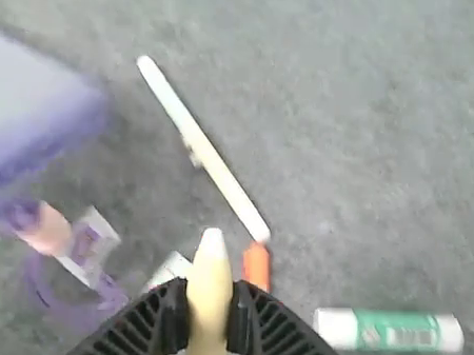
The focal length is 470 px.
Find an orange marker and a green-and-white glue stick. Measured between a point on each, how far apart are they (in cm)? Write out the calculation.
Orange marker: pixel (256, 263), depth: about 28.5 cm
Green-and-white glue stick: pixel (390, 331), depth: about 26.8 cm
Offset across the image: about 8.3 cm
Depth offset = 28.5 - 26.8 = 1.7 cm
Distance = sqrt(offset across the image^2 + depth offset^2) = sqrt(8.3^2 + 1.7^2) = 8.5 cm
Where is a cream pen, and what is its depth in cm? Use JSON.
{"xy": [209, 263], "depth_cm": 12.6}
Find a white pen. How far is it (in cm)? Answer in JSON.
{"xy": [202, 158], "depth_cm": 30.8}
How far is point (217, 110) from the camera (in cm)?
32.4
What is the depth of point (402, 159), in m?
0.318
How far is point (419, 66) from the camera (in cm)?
33.9
